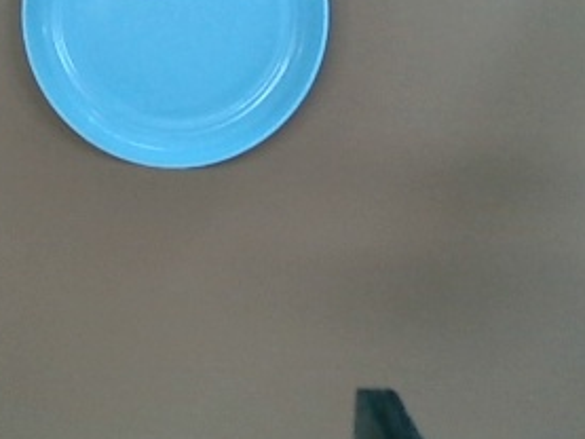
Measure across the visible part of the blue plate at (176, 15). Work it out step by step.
Physical span ≈ 20.1 cm
Opposite edges: (22, 14), (328, 14)
Span in the image = 328 - 22 = 306 px
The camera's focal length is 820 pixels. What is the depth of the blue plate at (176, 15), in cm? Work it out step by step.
Depth = focal length × physical span / span in the image = 820 × 20.1 / 306 = 53.9 cm
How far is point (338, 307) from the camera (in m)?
0.584
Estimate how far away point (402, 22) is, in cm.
55.1
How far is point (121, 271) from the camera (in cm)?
58.4
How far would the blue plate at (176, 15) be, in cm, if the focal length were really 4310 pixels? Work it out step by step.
Depth = focal length × physical span / span in the image = 4310 × 20.1 / 306 = 283.1 cm
